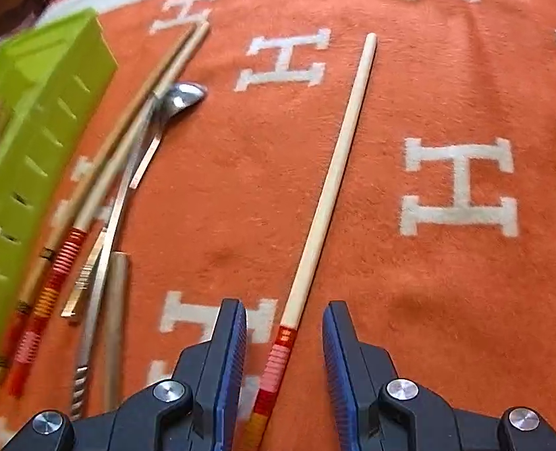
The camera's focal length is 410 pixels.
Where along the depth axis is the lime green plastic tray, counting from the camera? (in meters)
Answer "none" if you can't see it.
Roughly 0.177 m.

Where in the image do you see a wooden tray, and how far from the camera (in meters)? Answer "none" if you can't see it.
none

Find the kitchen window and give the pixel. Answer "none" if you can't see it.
none

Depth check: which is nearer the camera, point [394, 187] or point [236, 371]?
The closer one is point [236, 371].

